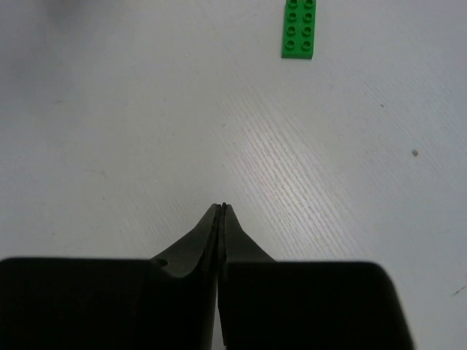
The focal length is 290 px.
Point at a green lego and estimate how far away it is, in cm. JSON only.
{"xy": [299, 20], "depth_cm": 29.5}
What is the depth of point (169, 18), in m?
0.319
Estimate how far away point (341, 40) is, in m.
0.296
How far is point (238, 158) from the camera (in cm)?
28.5
